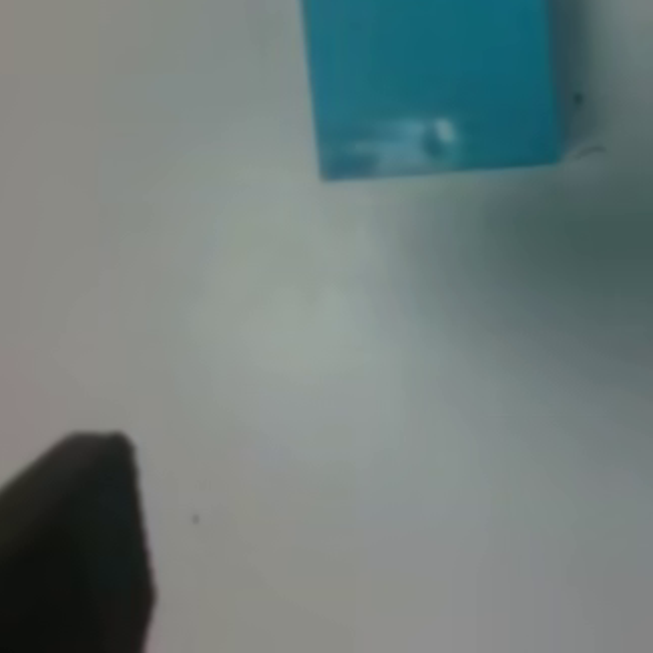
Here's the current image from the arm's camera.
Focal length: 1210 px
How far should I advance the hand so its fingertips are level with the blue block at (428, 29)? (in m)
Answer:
0.087 meters
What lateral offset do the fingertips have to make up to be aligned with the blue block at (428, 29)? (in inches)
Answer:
0.5 inches left
